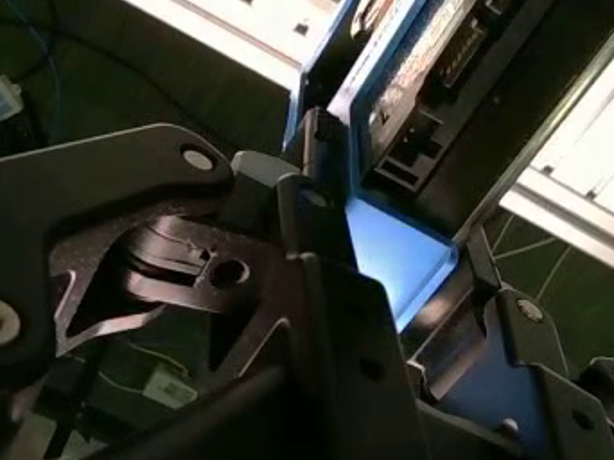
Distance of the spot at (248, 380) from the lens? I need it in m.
Approximately 0.083 metres.
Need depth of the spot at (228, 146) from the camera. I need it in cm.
The spot at (228, 146) sits about 141.1 centimetres away.
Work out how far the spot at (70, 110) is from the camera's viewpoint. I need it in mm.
The camera is 1382 millimetres from the spot at (70, 110).
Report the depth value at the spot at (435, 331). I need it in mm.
The camera is 135 millimetres from the spot at (435, 331).
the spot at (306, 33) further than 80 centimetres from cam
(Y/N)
N
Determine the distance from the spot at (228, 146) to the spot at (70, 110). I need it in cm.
About 31.2 centimetres, straight-line.
